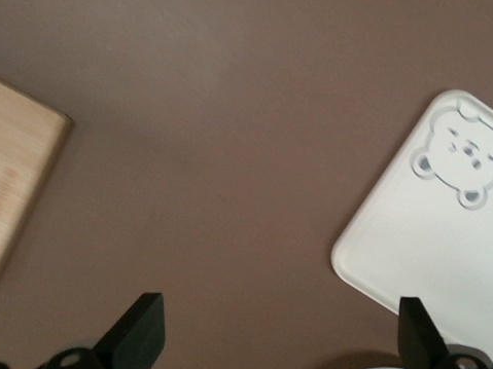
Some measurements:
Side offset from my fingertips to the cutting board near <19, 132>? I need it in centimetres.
Left by 32 cm

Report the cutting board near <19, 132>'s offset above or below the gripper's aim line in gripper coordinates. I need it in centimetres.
Up by 8 cm

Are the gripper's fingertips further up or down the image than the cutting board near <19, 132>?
Down

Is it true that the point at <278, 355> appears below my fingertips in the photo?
Yes

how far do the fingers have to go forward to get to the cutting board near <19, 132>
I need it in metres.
Roughly 0.30 m

